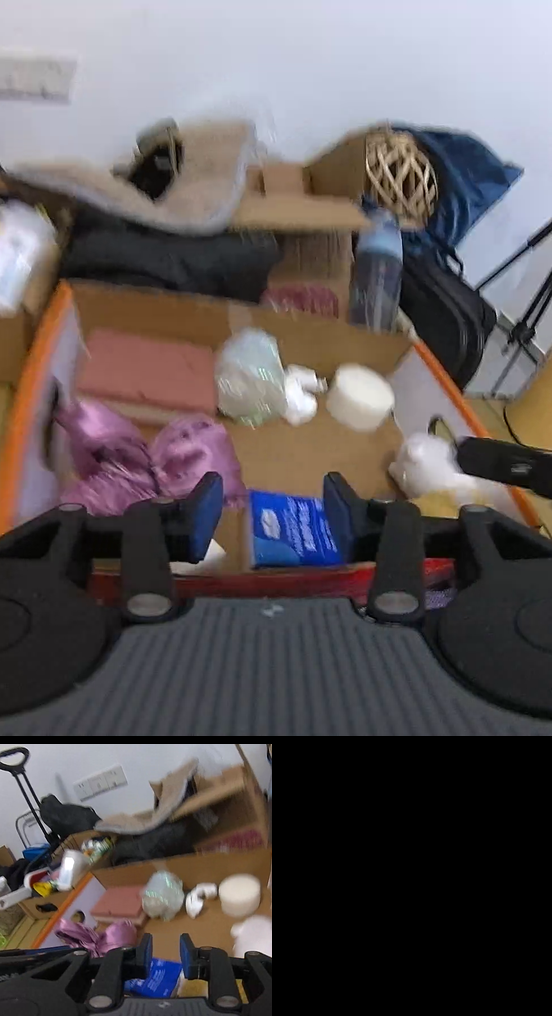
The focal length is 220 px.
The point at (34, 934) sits 45.3 centimeters from the camera.
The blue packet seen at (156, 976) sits 21.9 centimeters from the camera.
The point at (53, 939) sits 30.7 centimeters from the camera.
